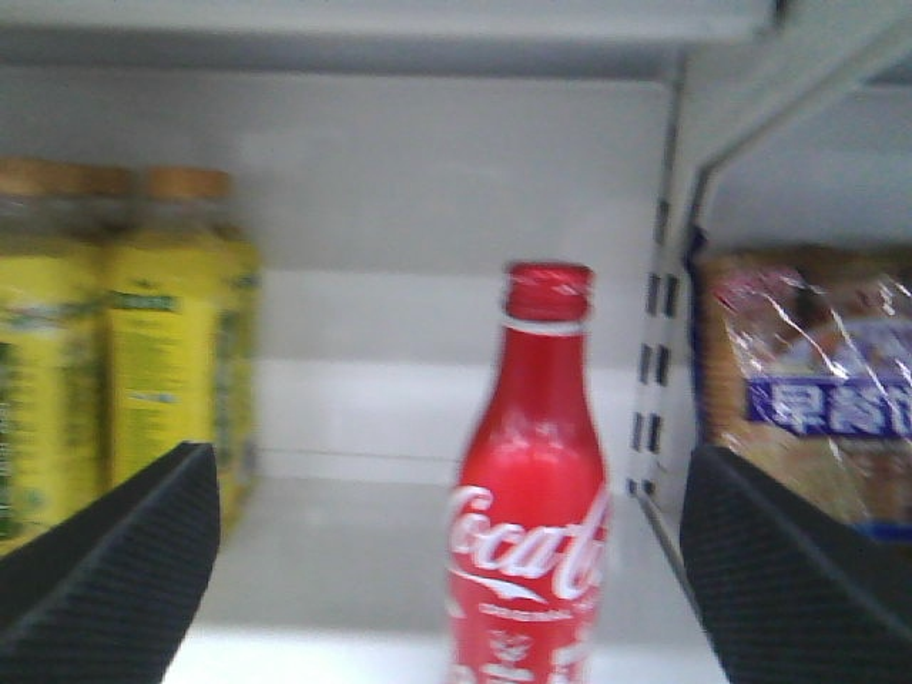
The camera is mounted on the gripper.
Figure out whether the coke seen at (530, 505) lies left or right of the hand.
Right, judging by the image.
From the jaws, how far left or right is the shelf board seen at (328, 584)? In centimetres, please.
It's 6.5 centimetres to the left.
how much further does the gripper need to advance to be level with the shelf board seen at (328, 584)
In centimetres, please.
Estimated 19.4 centimetres.
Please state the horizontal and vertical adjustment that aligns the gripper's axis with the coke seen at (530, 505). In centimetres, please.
It's 2.4 centimetres to the right and 6.1 centimetres down in the gripper's frame.
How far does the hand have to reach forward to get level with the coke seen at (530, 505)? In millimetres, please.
That'd be 81 millimetres.
